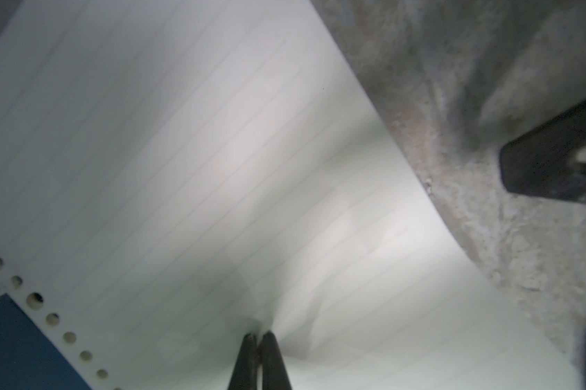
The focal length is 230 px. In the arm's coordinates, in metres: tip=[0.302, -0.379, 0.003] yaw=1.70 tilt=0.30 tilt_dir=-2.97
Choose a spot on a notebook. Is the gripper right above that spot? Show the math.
Notebook: pixel (174, 186)
Spot straight below the gripper: (259, 341)
Error right in the image: about -0.031 m
Error up in the image: about 0.059 m
Image right, in the arm's axes = (cos(yaw), sin(yaw)) = (cos(1.70), sin(1.70)) = (-0.129, 0.992)
Image up, in the arm's axes = (-sin(yaw), cos(yaw)) = (-0.992, -0.129)
Move = error right * image right + error up * image up = -0.031 * (-0.129, 0.992) + 0.059 * (-0.992, -0.129) = (-0.055, -0.038) m
New position = tip + move = (0.302, -0.379) + (-0.055, -0.038) = (0.247, -0.417) m
Distance to move = sqrt((-0.055)^2 + (-0.038)^2) = 0.067 m
Lined up (within 0.02 m)? 0.067 >= 0.02, so no
